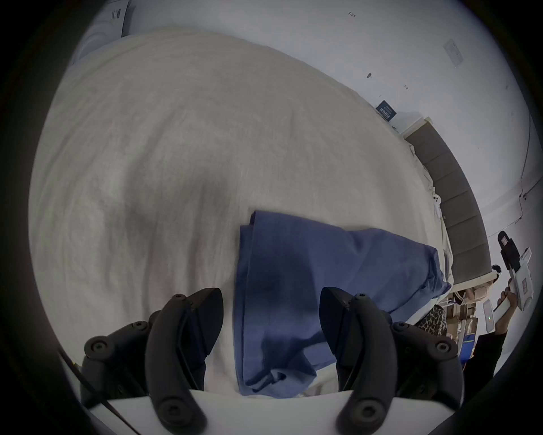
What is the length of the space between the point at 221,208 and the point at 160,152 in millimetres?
82

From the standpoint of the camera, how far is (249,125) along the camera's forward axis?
0.578ft

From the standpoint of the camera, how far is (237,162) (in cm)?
15.1

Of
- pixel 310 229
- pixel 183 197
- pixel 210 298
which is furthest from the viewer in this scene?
pixel 310 229

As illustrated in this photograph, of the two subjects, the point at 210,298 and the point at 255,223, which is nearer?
the point at 210,298

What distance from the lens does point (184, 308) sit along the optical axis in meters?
0.066

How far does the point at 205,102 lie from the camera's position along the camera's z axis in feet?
0.527

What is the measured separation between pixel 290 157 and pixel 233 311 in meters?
0.172

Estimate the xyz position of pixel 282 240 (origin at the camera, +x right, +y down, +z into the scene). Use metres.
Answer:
(0.010, 0.020, 0.143)

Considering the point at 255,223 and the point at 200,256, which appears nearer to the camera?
the point at 200,256

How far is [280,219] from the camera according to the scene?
5.70 inches

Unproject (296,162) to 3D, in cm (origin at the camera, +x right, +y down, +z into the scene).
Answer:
(3.0, -6.7, 18.8)

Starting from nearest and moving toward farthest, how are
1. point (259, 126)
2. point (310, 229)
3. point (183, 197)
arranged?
1. point (183, 197)
2. point (310, 229)
3. point (259, 126)

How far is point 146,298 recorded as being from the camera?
0.262 ft

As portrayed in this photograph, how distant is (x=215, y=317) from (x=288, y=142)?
205 mm

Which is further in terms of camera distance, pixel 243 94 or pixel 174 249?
pixel 243 94

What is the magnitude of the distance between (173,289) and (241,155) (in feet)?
0.447

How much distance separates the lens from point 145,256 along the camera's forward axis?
9.0 cm

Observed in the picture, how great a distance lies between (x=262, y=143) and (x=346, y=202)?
0.134 meters

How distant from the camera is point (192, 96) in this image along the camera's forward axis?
15.6 cm

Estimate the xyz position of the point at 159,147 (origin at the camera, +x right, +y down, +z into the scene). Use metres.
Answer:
(-0.107, -0.067, 0.119)

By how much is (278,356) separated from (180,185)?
0.168m

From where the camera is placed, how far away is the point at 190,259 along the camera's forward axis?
10.4 centimetres
